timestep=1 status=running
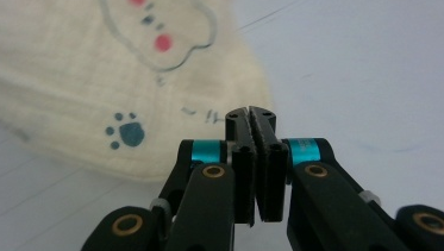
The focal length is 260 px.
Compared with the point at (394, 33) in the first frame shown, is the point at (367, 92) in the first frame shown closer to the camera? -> Yes.
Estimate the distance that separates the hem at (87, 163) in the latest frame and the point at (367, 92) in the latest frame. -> About 171 millimetres.
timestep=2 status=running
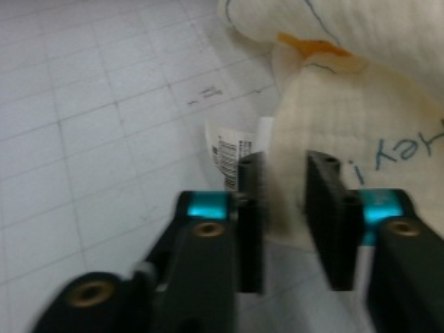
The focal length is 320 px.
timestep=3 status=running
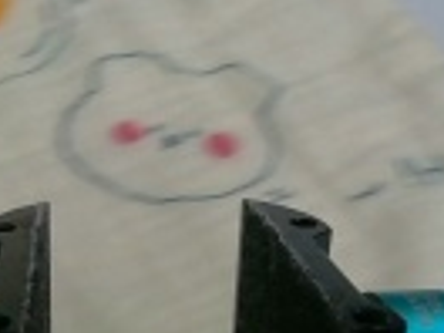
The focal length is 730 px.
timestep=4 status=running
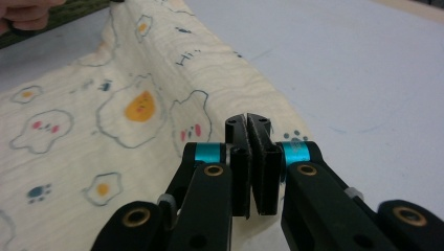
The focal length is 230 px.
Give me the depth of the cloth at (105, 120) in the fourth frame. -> About 222 millimetres.
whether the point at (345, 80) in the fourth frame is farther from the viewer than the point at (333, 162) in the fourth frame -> Yes.
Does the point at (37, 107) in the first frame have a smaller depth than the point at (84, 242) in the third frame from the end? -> No.
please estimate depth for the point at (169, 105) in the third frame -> About 196 millimetres.
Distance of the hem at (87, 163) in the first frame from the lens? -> About 136 millimetres.
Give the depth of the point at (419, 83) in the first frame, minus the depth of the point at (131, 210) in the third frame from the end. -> 53 millimetres.
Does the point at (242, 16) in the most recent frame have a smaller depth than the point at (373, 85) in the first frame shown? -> No.
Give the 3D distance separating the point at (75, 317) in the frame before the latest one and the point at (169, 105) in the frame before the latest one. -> About 66 millimetres.
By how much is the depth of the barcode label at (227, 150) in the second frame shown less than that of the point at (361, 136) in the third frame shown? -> 82 millimetres.
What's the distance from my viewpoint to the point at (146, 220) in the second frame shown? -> About 114 millimetres.
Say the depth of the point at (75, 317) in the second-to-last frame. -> About 156 millimetres.
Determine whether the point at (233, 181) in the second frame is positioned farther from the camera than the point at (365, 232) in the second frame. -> Yes.
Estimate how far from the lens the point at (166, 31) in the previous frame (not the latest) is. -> About 213 millimetres.
